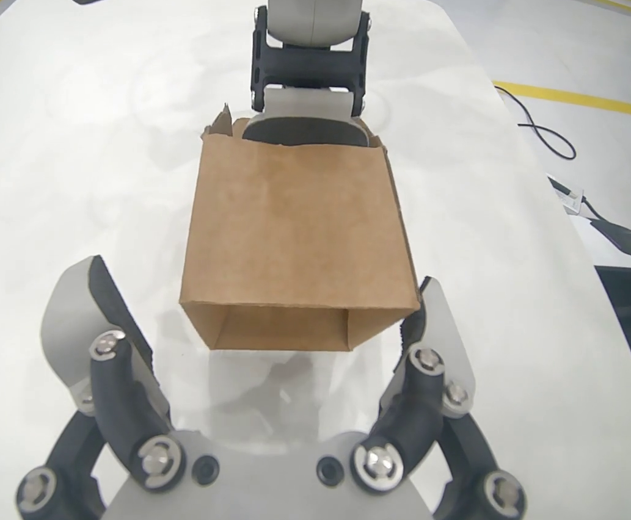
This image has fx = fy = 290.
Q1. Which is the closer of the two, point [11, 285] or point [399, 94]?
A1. Point [11, 285] is nearer.

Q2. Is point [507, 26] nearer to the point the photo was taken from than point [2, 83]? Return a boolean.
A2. False

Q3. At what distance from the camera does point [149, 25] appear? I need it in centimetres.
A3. Roughly 30.0 cm.

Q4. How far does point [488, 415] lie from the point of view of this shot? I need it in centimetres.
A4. Looks like 17.1 cm.

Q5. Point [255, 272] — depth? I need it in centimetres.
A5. Roughly 9.7 cm.

